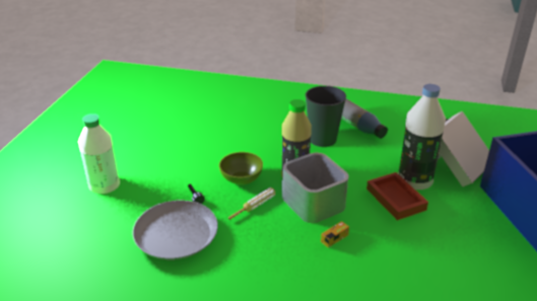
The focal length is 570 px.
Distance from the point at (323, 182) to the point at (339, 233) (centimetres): 15
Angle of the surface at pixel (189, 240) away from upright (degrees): 90
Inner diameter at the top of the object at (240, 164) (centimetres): 8
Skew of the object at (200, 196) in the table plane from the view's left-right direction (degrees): 62
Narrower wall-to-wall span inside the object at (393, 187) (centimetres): 5
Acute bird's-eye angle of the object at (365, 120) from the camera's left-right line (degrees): 55
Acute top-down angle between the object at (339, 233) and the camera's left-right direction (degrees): 39
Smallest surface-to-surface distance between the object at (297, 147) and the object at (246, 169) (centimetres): 4
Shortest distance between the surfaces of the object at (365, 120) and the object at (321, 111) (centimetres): 5
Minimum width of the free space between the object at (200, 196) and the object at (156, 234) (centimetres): 1
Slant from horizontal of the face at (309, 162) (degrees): 89
